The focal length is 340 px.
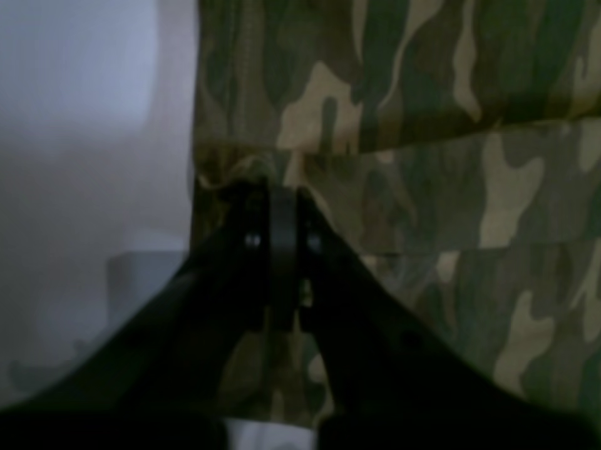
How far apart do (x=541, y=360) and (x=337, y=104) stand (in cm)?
14.9

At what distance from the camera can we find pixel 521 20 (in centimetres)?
14.1

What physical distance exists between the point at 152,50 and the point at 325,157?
89 mm

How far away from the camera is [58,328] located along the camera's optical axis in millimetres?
160

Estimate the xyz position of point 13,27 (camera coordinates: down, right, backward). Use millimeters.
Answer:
(-92, -133, -147)

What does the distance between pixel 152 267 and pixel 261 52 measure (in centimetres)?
10.5

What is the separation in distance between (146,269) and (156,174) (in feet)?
0.147

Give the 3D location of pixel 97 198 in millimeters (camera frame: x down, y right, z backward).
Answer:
(-12, -95, -153)

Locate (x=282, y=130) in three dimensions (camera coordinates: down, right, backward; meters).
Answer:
(-0.039, -0.008, -0.139)

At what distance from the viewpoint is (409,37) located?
0.455ft

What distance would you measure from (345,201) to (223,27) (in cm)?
8.4

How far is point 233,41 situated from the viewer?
0.131 m

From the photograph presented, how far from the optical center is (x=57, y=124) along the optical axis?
15.0 centimetres

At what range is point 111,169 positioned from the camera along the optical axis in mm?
151

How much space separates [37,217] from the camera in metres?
0.155

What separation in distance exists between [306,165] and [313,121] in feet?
0.059

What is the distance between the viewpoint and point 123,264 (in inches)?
6.12

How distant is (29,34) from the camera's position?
14.7 cm
